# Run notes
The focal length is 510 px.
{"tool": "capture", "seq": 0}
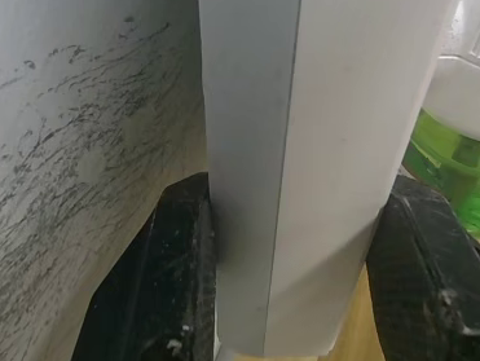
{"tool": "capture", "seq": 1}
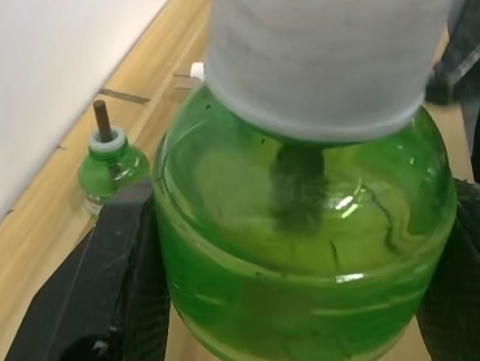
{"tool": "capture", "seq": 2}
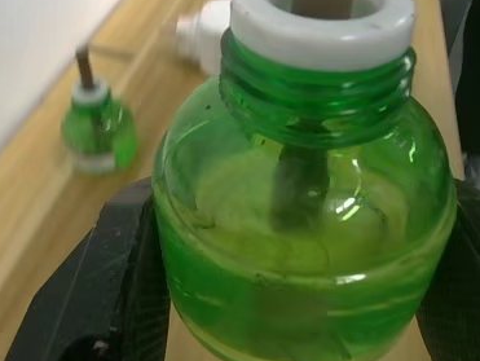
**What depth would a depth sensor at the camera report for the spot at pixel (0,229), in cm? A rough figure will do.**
28 centimeters.

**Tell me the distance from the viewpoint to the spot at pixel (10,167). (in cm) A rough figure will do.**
31 centimeters.

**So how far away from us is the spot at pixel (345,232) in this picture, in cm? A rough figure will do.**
7 centimeters.

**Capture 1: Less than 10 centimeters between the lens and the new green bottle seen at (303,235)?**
Yes.

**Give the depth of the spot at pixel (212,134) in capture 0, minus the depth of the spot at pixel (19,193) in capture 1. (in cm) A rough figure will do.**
-26 centimeters.

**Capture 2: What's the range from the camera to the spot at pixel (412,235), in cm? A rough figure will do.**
7 centimeters.

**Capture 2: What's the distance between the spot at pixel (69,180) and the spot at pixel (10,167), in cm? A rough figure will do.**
4 centimeters.

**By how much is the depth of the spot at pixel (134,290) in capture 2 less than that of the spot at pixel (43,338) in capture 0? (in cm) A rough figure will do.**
4 centimeters.

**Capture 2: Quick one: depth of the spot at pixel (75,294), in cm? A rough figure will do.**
6 centimeters.

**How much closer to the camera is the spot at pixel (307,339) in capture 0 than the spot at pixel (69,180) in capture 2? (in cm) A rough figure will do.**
20 centimeters.

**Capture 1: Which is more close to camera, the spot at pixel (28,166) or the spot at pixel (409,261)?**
The spot at pixel (409,261).

